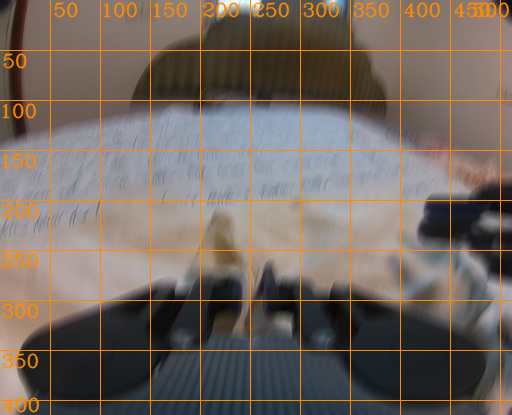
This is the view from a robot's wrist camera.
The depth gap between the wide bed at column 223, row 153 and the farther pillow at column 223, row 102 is 26.5in.
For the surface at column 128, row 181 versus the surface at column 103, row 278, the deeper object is the surface at column 128, row 181.
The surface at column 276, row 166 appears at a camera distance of 13.6in.
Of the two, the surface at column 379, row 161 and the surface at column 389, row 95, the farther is the surface at column 389, row 95.
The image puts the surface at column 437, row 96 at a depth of 57.2in.
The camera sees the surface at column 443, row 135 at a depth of 59.6in.
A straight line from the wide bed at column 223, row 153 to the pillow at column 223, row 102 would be 31.8in long.
